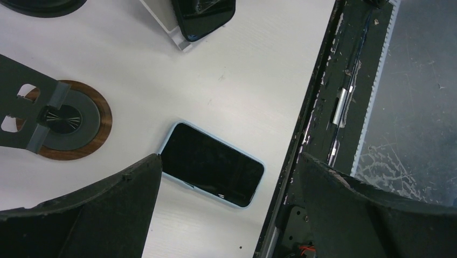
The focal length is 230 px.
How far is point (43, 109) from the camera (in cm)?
21.2
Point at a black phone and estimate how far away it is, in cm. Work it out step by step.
Position in the image: (205, 164)
Edge pixels: (164, 142), (255, 191)
Span in pixels = sqrt((255 - 164)^2 + (191 - 142)^2) = 103 px
Physical span ≈ 14.6 cm
Depth = focal length * physical span / span in pixels = 230 * 14.6 / 103 = 32.6 cm
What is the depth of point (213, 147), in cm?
32.1
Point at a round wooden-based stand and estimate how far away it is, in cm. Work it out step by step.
Position in the image: (78, 123)
Edge pixels: (71, 159), (83, 84)
Span in pixels = sqrt((83 - 71)^2 + (159 - 84)^2) = 76 px
Physical span ≈ 9.0 cm
Depth = focal length * physical span / span in pixels = 230 * 9.0 / 76 = 27.2 cm
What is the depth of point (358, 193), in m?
0.084
